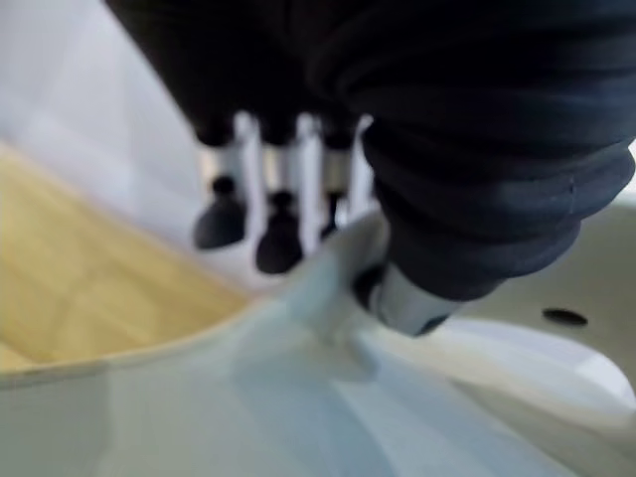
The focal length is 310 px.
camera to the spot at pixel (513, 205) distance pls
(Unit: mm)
59
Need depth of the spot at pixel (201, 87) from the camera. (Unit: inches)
3.5
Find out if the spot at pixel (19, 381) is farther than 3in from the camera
Yep.
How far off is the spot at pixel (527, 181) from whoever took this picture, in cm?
5.8
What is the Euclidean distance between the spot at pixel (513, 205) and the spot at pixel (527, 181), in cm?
0.5
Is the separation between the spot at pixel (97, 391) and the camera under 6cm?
Nope.
